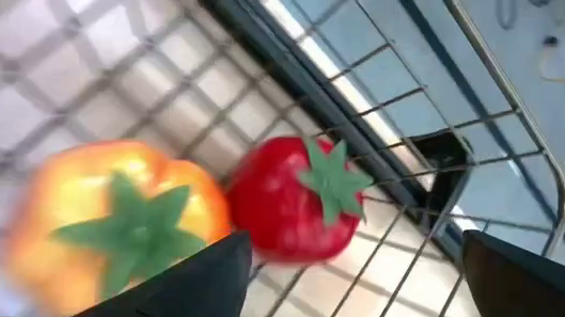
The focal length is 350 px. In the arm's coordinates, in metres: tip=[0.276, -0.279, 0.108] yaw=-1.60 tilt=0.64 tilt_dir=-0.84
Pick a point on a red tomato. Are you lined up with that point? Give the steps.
Red tomato: at (297, 203)
Going straight down, the gripper lands at: (293, 237)
Error right in the picture: about 0.002 m
Error up in the picture: about 0.016 m
Picture right, in the arm's axes = (cos(yaw), sin(yaw)) = (cos(-1.60), sin(-1.60)) = (-0.029, -1.000)
Picture up, in the arm's axes = (-sin(yaw), cos(yaw)) = (1.000, -0.029)
Move = error right * picture right + error up * picture up = 0.002 * (-0.029, -1.000) + 0.016 * (1.000, -0.029) = (0.016, -0.002) m
New position = tip + move = (0.276, -0.279) + (0.016, -0.002) = (0.292, -0.281) m
Distance to move = sqrt(0.016^2 + (-0.002)^2) = 0.016 m
Lined up (within 0.02 m)? 0.016 < 0.02, so yes
